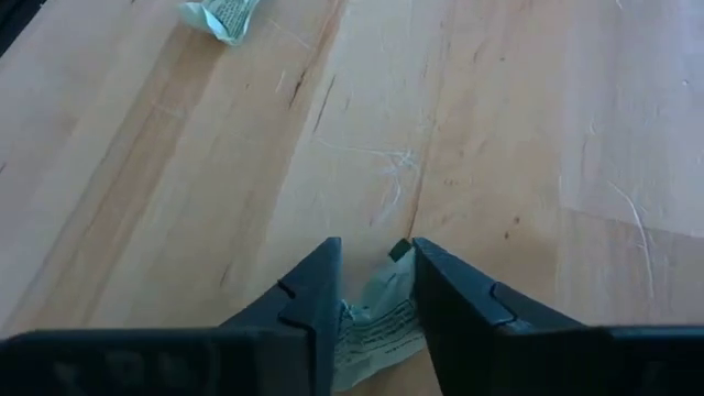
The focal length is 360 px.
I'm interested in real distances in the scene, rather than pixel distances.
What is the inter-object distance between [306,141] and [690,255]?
0.393 ft

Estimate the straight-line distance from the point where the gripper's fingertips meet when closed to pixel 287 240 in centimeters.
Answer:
3.0

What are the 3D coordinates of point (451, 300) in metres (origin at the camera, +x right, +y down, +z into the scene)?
(0.022, 0.023, 0.078)

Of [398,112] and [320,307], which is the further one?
[398,112]

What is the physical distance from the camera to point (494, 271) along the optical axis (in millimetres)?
103

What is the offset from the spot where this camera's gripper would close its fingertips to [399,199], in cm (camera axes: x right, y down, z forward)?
(0.5, -1.8, 0.4)

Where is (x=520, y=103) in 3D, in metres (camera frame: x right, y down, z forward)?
(0.060, -0.032, 0.124)

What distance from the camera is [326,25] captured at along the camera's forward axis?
0.474 ft

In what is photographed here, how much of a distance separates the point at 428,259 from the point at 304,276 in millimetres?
33

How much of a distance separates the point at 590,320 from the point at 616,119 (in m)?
0.07

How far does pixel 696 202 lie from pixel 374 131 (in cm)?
10.1

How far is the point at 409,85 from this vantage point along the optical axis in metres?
0.13

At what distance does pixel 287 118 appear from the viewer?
12.8cm

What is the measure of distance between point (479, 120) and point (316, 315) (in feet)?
0.30

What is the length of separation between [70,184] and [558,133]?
0.549 feet

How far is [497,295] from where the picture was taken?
7.1cm

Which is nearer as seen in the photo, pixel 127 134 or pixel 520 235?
pixel 520 235

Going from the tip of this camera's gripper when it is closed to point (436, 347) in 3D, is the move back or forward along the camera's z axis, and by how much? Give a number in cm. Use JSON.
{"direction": "back", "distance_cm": 2.1}

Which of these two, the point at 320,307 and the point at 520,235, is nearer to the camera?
the point at 320,307

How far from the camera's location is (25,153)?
0.424 ft

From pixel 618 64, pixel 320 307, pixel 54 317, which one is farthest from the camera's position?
pixel 618 64

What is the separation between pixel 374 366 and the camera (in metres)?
0.09

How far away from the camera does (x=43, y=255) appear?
0.11 metres

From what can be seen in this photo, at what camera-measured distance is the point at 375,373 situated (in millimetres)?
95

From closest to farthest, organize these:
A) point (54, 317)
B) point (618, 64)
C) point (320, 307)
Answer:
1. point (320, 307)
2. point (54, 317)
3. point (618, 64)

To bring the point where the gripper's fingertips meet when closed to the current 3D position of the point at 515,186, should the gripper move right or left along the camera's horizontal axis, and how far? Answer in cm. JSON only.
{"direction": "right", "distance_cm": 4.2}

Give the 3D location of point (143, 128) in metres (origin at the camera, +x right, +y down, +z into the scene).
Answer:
(-0.075, -0.025, 0.130)
